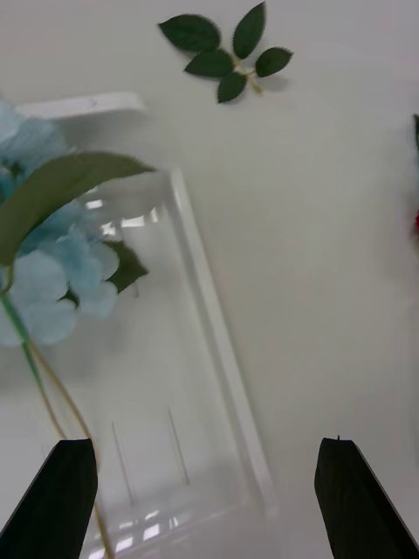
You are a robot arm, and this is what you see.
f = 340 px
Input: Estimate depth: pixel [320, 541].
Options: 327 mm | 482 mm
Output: 327 mm
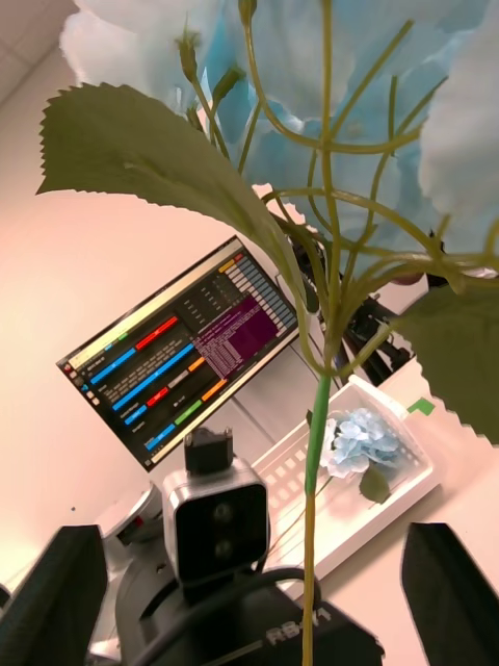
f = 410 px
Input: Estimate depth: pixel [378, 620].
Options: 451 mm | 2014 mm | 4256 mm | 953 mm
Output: 451 mm
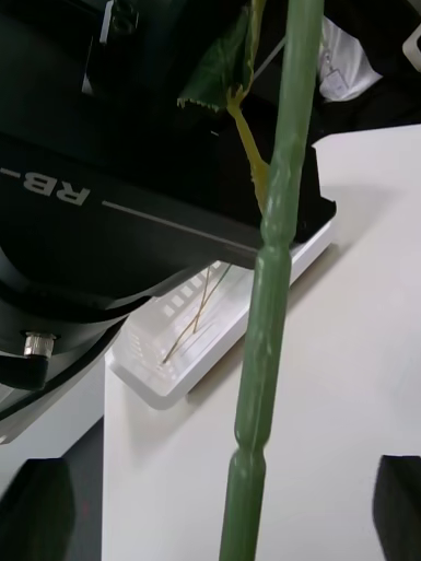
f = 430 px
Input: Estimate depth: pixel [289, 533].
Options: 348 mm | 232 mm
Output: 348 mm
